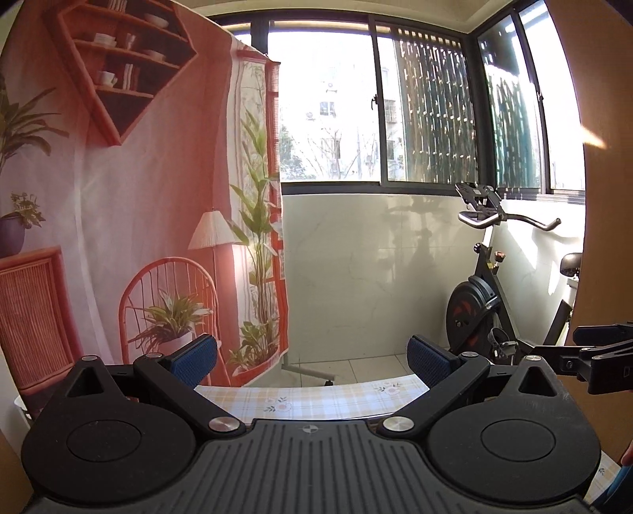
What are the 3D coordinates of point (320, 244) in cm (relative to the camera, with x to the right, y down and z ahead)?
(5.2, -12.6, 160.1)

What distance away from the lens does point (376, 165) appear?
166.7 centimetres

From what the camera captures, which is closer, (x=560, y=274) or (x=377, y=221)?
(x=560, y=274)

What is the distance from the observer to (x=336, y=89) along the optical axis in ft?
5.105

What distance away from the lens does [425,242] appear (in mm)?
1677

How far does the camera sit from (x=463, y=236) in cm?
169.6

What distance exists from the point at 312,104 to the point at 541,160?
135.7 cm

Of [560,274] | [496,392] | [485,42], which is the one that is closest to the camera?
[496,392]

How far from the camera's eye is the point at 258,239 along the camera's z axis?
4.073 feet

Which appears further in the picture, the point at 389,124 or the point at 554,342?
the point at 389,124

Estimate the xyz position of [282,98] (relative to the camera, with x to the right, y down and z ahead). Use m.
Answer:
(-0.167, -0.993, 1.538)

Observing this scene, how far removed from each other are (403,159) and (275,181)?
0.898 meters

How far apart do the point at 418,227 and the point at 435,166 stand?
48.9 cm

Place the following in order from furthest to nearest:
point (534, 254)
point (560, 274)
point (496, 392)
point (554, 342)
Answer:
point (534, 254)
point (560, 274)
point (554, 342)
point (496, 392)

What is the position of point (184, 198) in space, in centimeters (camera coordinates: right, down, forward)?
(-39.8, -21.6, 85.3)

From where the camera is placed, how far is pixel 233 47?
934mm

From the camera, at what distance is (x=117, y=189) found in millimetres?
630

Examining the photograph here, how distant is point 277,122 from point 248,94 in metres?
0.243

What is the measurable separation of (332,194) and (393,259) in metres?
0.508

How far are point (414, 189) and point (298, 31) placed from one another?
4.207ft

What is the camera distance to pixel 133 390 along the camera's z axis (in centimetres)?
8.3

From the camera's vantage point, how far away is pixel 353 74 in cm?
154.3

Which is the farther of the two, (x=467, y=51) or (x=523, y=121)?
(x=467, y=51)
